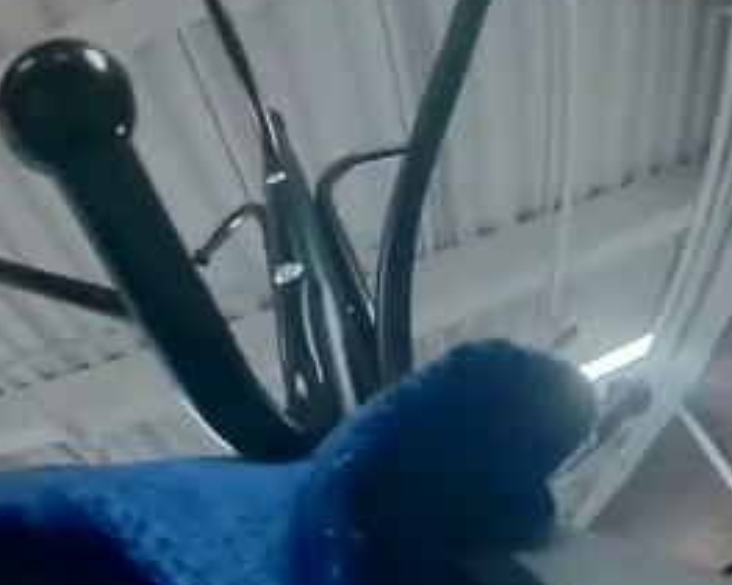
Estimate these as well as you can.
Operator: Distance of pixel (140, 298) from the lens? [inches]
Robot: 3.0 inches
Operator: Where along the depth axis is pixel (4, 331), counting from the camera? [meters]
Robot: 1.904 meters
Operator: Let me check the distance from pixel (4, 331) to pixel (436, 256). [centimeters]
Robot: 253.4 centimeters
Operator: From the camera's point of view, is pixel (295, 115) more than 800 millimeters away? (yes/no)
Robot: Yes
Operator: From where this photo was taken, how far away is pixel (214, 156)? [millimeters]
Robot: 1641 millimeters
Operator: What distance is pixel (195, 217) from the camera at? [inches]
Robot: 70.9 inches
